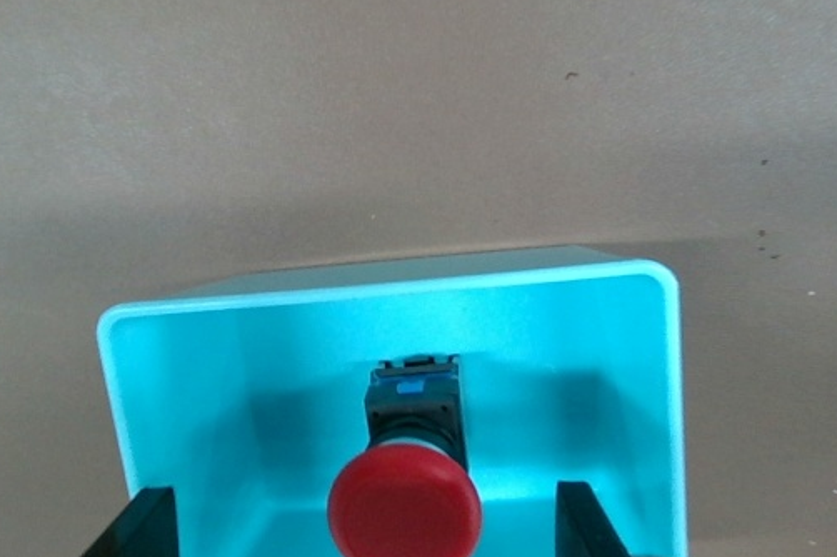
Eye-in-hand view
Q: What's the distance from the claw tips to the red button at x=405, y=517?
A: 1.5cm
